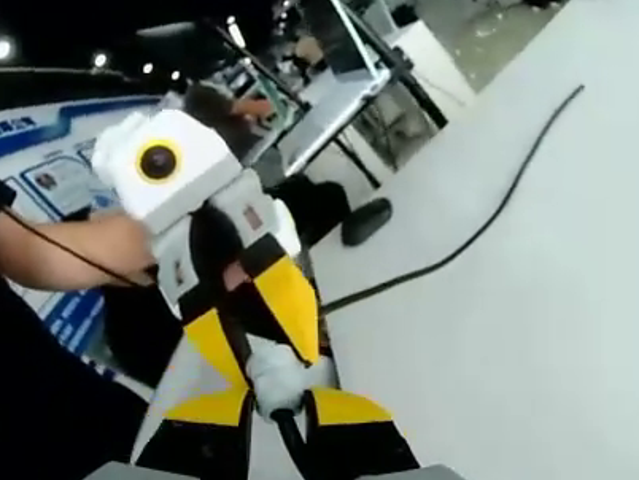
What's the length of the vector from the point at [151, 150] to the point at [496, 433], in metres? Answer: 0.296 meters
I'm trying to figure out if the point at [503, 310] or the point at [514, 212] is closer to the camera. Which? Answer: the point at [503, 310]
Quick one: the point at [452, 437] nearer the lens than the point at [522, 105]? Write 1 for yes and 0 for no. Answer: 1
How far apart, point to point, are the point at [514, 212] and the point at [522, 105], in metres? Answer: 0.233 meters
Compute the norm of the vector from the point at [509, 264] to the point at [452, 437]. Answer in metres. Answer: 0.171 meters
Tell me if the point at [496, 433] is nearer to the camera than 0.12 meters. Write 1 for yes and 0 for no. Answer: 0
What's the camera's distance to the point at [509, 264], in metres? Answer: 0.297 meters
